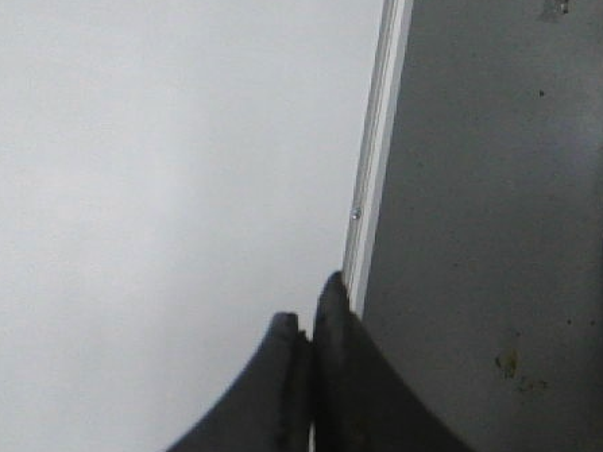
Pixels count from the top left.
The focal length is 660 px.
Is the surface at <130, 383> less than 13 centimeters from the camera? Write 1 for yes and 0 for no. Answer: 0
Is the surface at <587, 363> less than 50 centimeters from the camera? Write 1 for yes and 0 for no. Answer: 0
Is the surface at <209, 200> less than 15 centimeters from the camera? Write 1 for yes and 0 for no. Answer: 0
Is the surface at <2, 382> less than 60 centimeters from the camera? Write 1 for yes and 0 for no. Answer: 1
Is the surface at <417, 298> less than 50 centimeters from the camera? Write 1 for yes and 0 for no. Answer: 0
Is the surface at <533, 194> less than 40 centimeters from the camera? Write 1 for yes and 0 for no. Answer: 0
